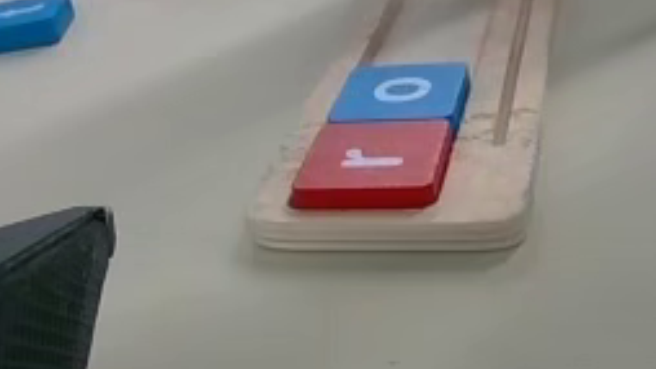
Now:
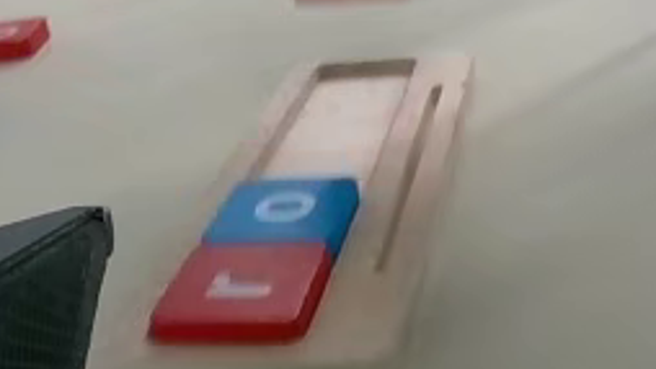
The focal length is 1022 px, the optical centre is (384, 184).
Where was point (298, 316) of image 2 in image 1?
[431, 181]
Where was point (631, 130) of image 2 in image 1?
out of view
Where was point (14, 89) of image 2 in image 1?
out of view
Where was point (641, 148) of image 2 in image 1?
out of view
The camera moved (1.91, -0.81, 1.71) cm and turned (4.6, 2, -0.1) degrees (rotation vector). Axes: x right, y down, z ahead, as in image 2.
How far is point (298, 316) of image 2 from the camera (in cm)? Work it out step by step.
Match in image 1: (431, 181)
Lens distortion: small
Without the rotation = (431, 181) rotated by (-4.6, -2, 0.1) degrees = (395, 263)
Disparity in x = 395 - 298 = 97 px
Pixels from centre = 395 - 384 = 11 px
Depth = (focal length * move right - pixels from centre * move ahead) / disparity = (1022 * 1.91 - 11 * 1.71) / 97 = (1952.02 - 18.81) / 97 = 1933.21 / 97 = 19.9 cm
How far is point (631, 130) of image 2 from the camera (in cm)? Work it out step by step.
Match in image 1: out of view, so can't triangulate
Estimated depth: about 28.5 cm
